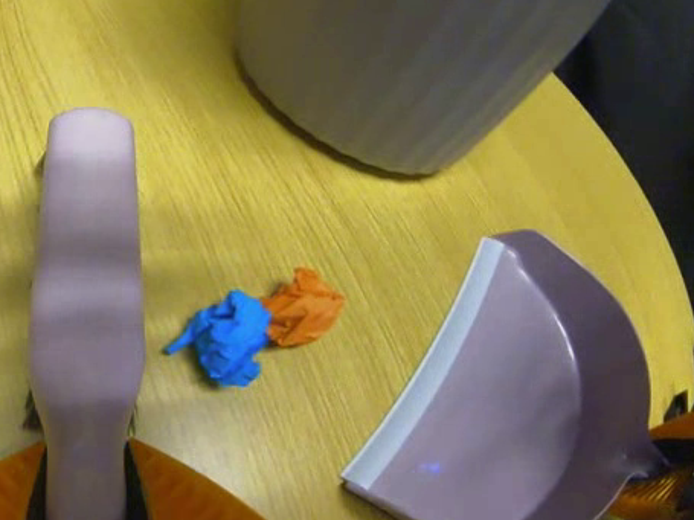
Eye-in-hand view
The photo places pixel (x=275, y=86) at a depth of 24 cm.
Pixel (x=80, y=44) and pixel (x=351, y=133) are 15 cm apart.
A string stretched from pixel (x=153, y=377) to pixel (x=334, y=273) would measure 10 cm.
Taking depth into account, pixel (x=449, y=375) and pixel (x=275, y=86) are 19 cm apart.
